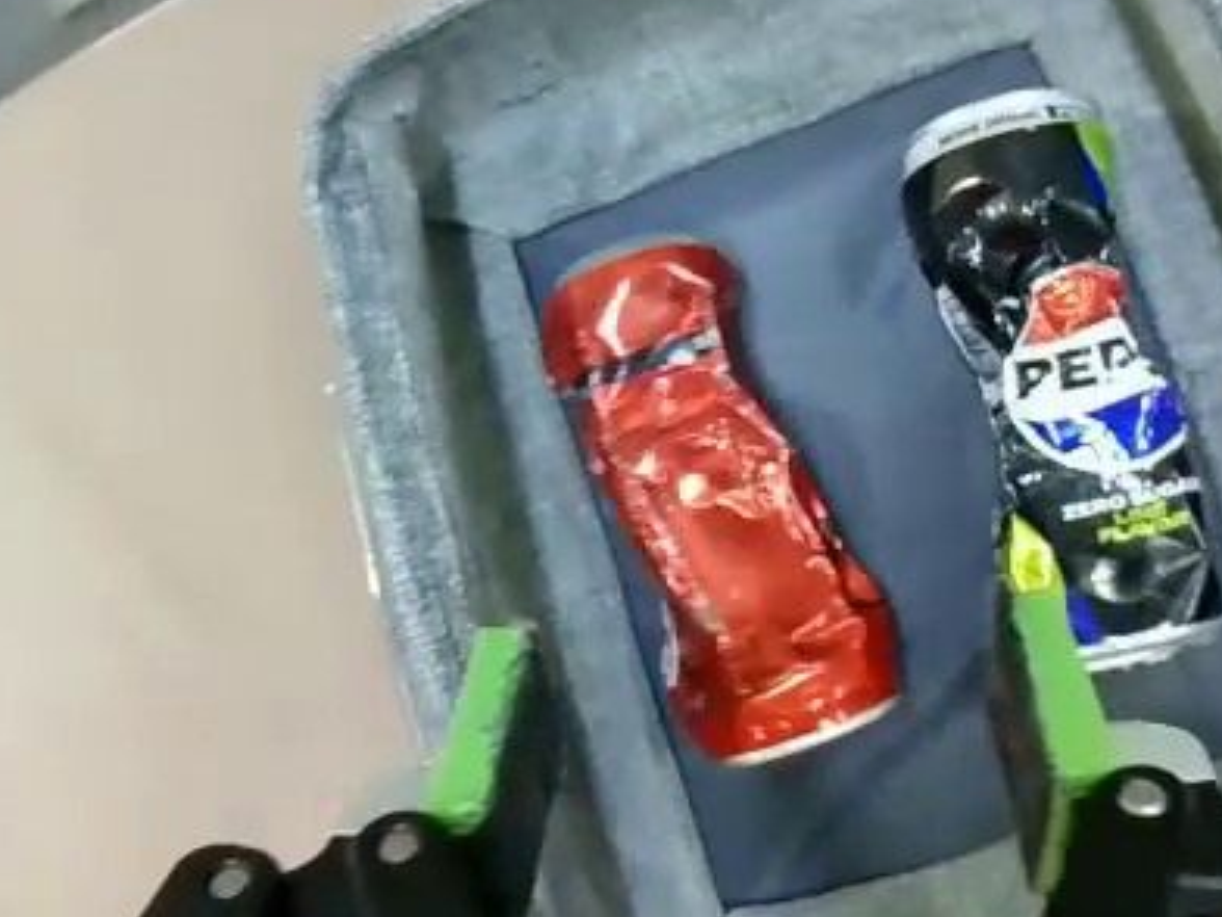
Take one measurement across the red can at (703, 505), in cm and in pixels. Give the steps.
Actual size ≈ 4.8 cm
Opposite edges: (621, 535), (806, 468)
Size in pixels = √((806 - 621)² + (535 - 468)²) = 197 px
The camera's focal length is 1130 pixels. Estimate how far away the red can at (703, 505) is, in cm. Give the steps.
Distance = focal length · actual size / size in pixels = 1130 · 4.8 / 197 = 27.5 cm
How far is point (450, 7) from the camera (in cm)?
26.9
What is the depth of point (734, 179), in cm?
31.2
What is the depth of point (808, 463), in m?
0.30
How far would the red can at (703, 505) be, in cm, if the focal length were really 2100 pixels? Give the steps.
Distance = focal length · actual size / size in pixels = 2100 · 4.8 / 197 = 51.2 cm
